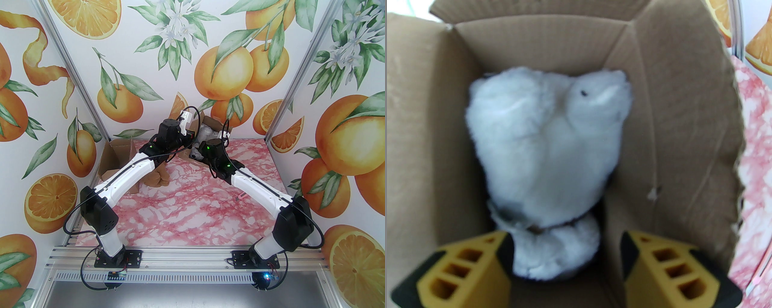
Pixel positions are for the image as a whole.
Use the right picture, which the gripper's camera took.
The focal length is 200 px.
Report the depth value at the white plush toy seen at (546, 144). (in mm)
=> Approximately 121 mm.
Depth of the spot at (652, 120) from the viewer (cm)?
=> The depth is 9.7 cm.
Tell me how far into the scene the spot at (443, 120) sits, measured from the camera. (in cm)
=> That's 10.4 cm.
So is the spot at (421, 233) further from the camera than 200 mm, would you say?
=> no
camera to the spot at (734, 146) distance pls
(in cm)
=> 4.7 cm.
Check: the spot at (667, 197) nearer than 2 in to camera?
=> no
